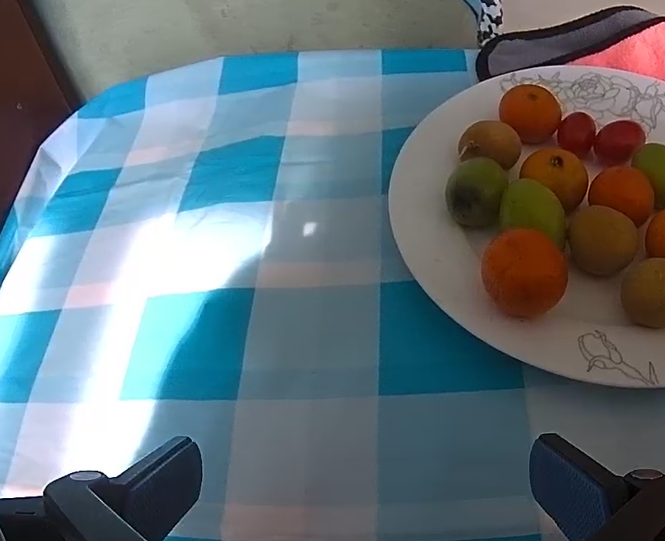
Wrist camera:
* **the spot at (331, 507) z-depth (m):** 0.192
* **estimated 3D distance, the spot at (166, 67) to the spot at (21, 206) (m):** 0.150
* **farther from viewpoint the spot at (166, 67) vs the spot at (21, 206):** spot at (166, 67)
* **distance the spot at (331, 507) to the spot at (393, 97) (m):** 0.248
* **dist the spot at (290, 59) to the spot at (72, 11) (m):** 0.172
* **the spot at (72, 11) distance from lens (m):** 0.371
